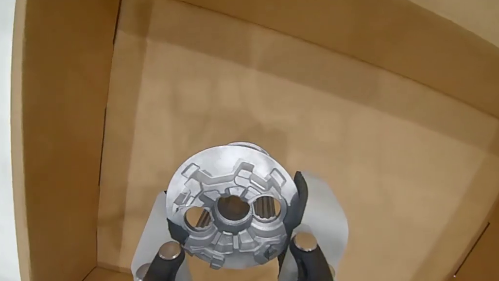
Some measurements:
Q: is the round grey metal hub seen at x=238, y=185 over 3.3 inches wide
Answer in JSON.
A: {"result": false}
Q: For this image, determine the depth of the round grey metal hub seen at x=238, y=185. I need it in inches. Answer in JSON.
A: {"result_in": 4.1}
